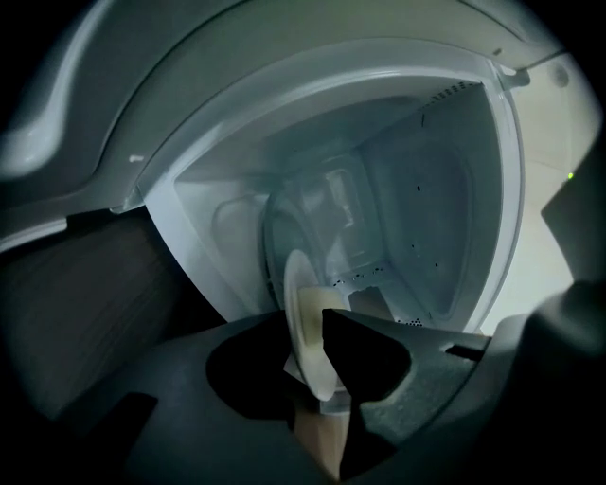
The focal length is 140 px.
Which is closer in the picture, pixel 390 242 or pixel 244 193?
pixel 244 193

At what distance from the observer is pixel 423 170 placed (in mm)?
127

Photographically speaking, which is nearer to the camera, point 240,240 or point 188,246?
point 188,246

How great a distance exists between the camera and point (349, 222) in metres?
0.334

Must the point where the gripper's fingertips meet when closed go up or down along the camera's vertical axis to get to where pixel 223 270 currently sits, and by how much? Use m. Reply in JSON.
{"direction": "up", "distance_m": 0.036}

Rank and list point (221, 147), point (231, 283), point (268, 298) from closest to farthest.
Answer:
point (221, 147) → point (231, 283) → point (268, 298)

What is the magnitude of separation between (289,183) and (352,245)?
216 millimetres

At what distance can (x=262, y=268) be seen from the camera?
0.387ft

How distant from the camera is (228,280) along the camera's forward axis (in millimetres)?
79

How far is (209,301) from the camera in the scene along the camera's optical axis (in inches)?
3.26

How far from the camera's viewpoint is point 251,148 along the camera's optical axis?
0.070m

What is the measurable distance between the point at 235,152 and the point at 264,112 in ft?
0.098

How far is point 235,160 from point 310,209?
266 millimetres

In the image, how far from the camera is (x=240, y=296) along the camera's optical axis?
8.3cm

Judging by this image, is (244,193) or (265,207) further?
(265,207)

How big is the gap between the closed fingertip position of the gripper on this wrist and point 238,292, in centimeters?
6.0

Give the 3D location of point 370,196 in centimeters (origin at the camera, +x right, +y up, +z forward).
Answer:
(15.0, 10.0, 29.7)

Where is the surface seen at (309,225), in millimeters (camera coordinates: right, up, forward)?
(13, 36, 336)

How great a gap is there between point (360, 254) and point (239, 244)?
0.327 meters

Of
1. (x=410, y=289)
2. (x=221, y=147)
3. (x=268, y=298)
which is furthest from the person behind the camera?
(x=410, y=289)

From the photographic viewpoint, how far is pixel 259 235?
0.129m

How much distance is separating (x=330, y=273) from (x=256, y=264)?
300mm

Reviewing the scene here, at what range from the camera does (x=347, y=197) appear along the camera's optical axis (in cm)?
31.0

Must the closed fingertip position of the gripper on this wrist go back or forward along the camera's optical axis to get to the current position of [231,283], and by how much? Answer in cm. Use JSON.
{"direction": "back", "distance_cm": 3.0}

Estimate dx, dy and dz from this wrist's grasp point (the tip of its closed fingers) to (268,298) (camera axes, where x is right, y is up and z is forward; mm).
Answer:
(-38, 5, 4)

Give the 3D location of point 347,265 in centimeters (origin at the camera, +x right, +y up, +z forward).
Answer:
(11.6, -6.7, 37.3)

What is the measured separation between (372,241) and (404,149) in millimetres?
238
